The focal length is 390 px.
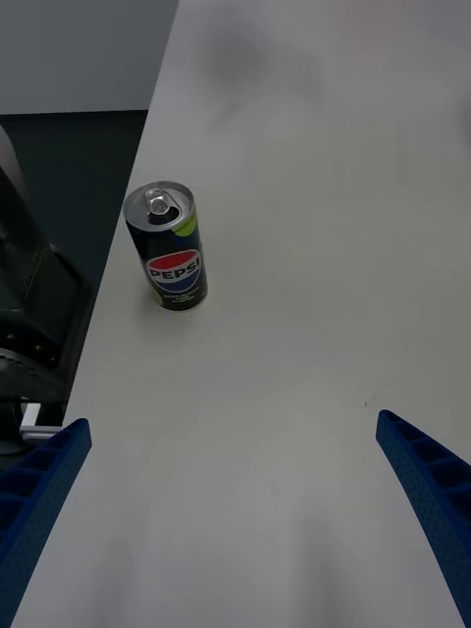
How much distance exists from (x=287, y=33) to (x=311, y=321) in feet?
1.88

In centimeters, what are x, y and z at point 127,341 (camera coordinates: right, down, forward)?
(-8.7, 2.1, 32.4)

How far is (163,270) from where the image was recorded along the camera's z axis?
0.30 meters

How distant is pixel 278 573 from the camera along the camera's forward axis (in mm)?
239

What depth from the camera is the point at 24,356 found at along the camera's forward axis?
47.2cm

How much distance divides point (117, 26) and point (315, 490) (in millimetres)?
1900

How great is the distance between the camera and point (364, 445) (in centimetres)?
28.1

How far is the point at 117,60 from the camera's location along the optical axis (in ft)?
5.43

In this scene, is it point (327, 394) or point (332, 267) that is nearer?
point (327, 394)

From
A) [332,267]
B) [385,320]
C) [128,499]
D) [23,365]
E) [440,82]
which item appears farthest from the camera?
[440,82]

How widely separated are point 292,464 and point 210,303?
0.15m

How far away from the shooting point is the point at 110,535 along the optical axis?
247 mm

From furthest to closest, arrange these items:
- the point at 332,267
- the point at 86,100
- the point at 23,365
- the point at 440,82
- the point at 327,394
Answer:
the point at 86,100, the point at 440,82, the point at 23,365, the point at 332,267, the point at 327,394

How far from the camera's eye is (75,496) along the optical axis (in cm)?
25.8

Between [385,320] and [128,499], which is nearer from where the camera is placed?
[128,499]

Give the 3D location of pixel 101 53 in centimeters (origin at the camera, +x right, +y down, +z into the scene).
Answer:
(-55.5, -112.9, 163.0)

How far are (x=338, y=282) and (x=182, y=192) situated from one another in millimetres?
167

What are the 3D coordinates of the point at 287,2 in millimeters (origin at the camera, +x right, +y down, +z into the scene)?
(105, -592, 716)

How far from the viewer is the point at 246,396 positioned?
302 mm

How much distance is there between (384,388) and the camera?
0.30 m

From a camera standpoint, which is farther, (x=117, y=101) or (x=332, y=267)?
(x=117, y=101)

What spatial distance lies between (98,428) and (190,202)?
178 mm

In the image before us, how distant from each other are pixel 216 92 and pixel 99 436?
1.600ft
